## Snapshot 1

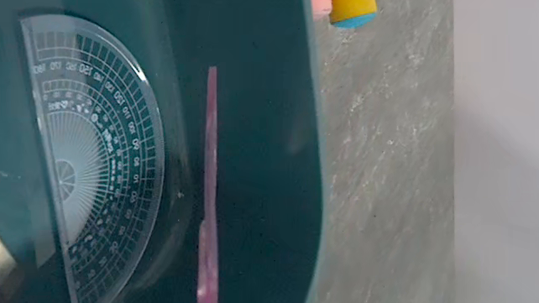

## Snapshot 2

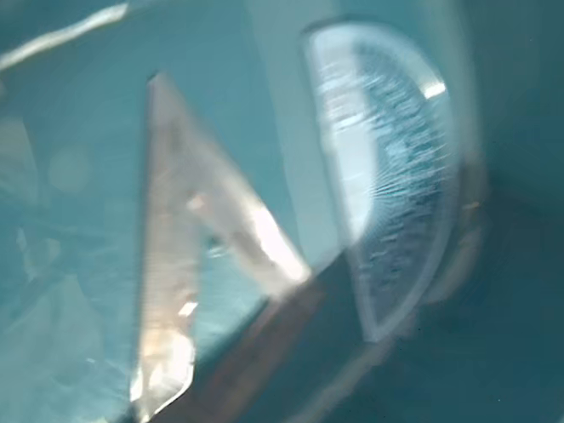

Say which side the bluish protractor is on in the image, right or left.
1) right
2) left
1) right
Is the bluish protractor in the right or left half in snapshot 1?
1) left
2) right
1) left
